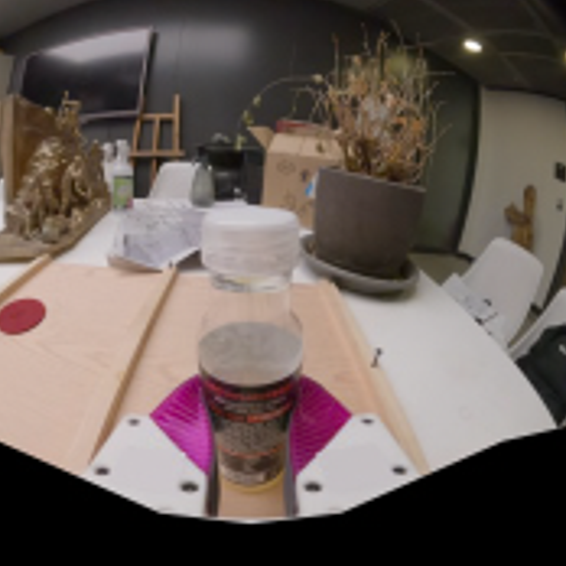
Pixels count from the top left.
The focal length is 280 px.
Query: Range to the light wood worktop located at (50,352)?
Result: Looks like 23.7 cm.
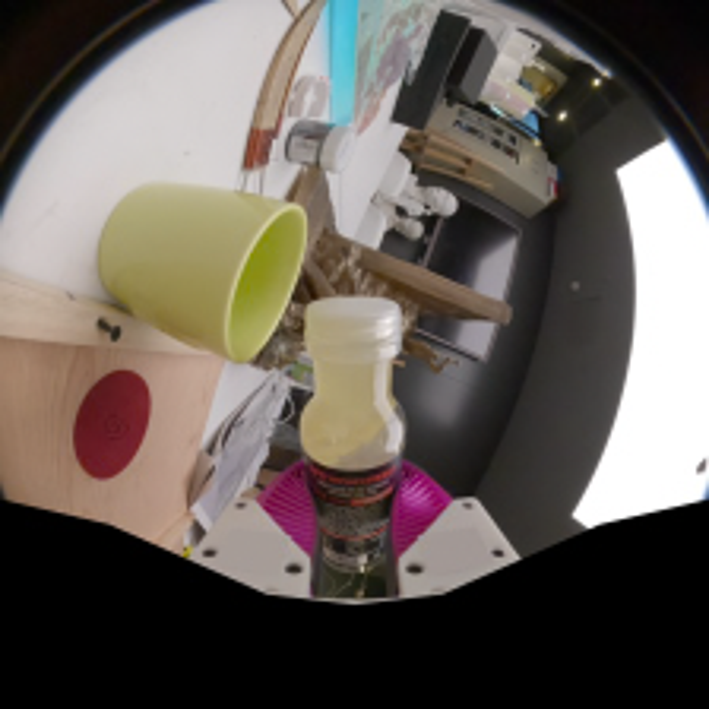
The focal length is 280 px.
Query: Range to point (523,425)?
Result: Looks like 225.9 cm.
